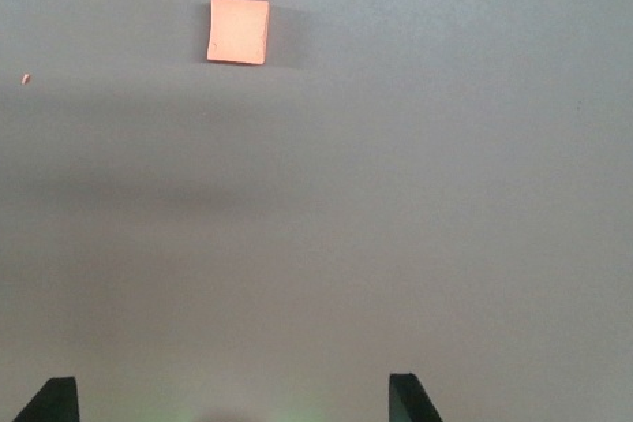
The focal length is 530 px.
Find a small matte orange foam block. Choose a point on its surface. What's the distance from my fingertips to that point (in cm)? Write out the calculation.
Where the fingertips would meet: at (234, 383), depth ≈ 16.4 cm
Small matte orange foam block: at (240, 21), depth ≈ 54.5 cm
Ahead = object depth − fingertip depth = 54.5 − 16.4 = 38.1 cm
Right of the fingertips ≈ -1.9 cm
Down from the fingertips ≈ -23.5 cm
Straight-line distance = √(ahead² + right² + down²) = √(38.1² + (-1.9)² + (-23.5)²) = 44.8 cm
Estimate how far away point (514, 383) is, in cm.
72.5
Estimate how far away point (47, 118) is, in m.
0.641
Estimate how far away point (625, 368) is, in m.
0.711
